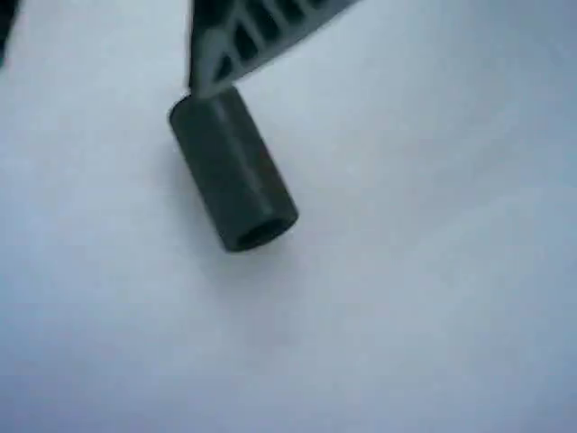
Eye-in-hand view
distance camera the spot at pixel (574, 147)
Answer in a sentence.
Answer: From the viewpoint of this photo, the spot at pixel (574, 147) is 9.5 in away.
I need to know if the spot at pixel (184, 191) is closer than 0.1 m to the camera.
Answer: no
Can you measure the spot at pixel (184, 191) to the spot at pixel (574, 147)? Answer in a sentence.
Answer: The distance of the spot at pixel (184, 191) from the spot at pixel (574, 147) is about 9.0 in.
